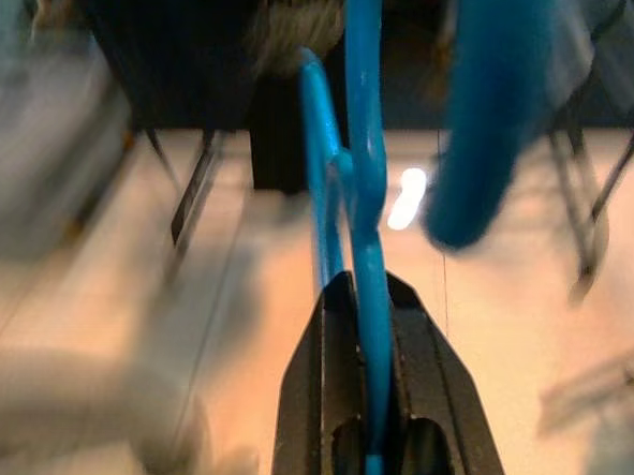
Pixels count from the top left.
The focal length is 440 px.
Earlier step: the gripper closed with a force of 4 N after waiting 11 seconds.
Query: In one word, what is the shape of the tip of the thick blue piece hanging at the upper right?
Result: Rounded
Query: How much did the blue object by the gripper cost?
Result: The photo can't show what it cost.
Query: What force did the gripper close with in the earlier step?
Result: 4 N
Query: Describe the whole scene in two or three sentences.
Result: Shiny blue rod-like pieces hang down in front of the camera, and one passes by the black gripper at the bottom. Behind them is a pale, tiled-looking floor with a bright reflection on it. The background is blurry, with dark shapes and thin legs like those of furniture.
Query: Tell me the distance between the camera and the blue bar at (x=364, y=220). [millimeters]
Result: 75 mm from the camera.
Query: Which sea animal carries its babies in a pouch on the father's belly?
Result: The male seahorse carries the babies in his pouch.
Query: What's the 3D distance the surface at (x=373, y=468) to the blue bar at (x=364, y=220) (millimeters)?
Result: It comes to 40 mm.
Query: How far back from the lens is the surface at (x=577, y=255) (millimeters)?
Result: Somewhere near 894 mm.
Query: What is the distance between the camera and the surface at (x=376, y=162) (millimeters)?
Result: It's about 73 mm away.
